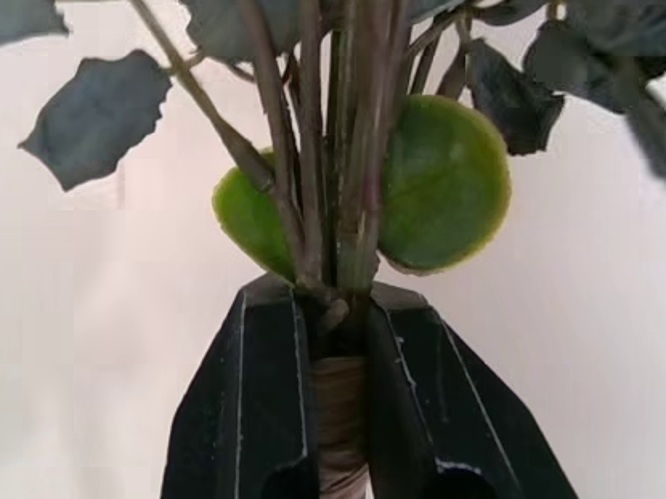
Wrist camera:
Which sits closer to the camera, the point at <186, 425> or the point at <422, 133>, in this frame? Answer in JSON. -> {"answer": "point at <186, 425>"}
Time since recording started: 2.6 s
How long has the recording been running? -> 2.6 s
the depth at the point at <352, 480> in mm? Roughly is fine. Answer in JSON. -> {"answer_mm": 86}
I need to know which is nearer the camera, the point at <93, 454> or the stems @ <334, 238>. Answer in JSON. -> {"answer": "stems @ <334, 238>"}
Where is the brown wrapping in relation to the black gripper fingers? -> The brown wrapping is between the two black gripper fingers.
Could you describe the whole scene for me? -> Two black gripper fingers are closed around the base of a bunch of plant stems, which is wrapped in brownish material. Dark grey-green leaves with jagged edges spread out above, and two rounded, bright green leaves sit behind the stems. The background is a plain, pale surface.
The point at <246, 39> — depth in mm? Roughly is fine. Answer in JSON. -> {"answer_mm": 84}
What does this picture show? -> It shows a black gripper holding a bunch of leafy stems against a pale background.
